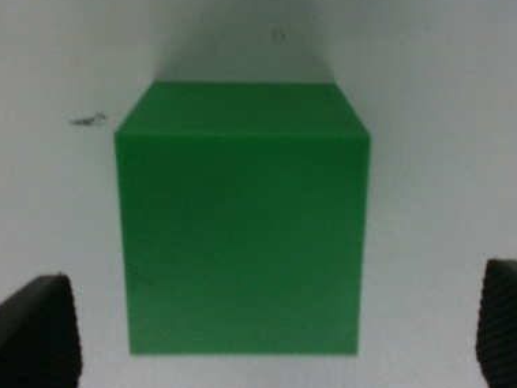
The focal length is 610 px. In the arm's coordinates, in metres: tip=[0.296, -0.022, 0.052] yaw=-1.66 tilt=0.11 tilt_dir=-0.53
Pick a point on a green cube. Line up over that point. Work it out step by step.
Green cube: at (244, 155)
Going straight down, the gripper lands at: (284, 326)
Gap right in the image ≈ -0.008 m
Gap up in the image ≈ 0.036 m
Image right, in the arm's axes = (cos(yaw), sin(yaw)) = (cos(-1.66), sin(-1.66)) = (-0.089, -0.996)
Image up, in the arm's axes = (-sin(yaw), cos(yaw)) = (0.996, -0.089)
Move = gap right * image right + gap up * image up = -0.008 * (-0.089, -0.996) + 0.036 * (0.996, -0.089) = (0.037, 0.005) m
Target = tip + move = (0.296, -0.022) + (0.037, 0.005) = (0.333, -0.017) m
Length of the move = sqrt(0.037^2 + 0.005^2) = 0.037 m
Lined up to begin with (within 0.02 m)? 0.037 >= 0.02, so no
